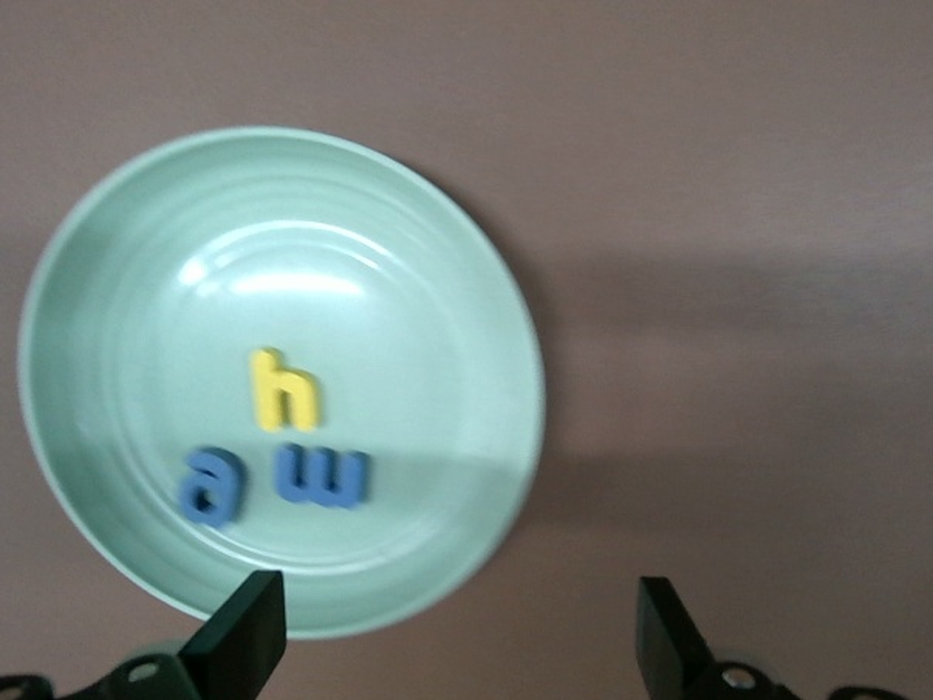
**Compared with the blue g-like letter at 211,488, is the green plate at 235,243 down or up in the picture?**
Up

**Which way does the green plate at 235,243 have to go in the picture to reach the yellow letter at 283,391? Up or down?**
Down

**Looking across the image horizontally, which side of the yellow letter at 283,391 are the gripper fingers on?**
Right

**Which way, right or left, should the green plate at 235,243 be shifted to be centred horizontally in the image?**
Right

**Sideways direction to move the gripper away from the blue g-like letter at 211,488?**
Right

